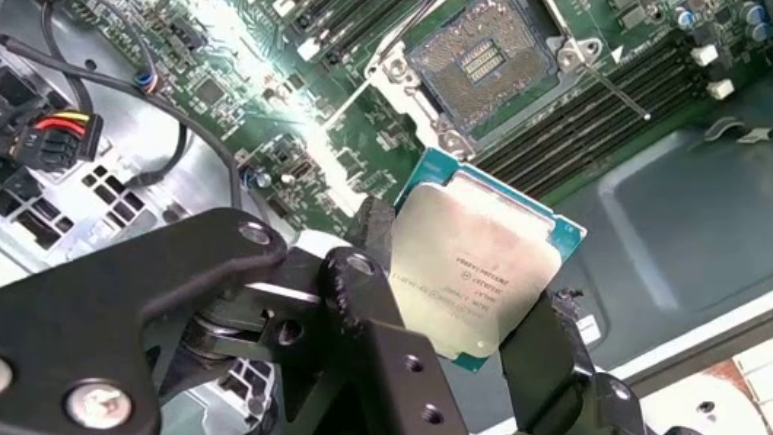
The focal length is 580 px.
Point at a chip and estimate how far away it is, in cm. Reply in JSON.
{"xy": [489, 56], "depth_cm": 28.4}
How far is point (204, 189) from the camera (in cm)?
34.5
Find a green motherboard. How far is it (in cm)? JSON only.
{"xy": [327, 67], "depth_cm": 29.0}
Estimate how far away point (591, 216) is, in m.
0.31
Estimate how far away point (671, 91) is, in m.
0.29
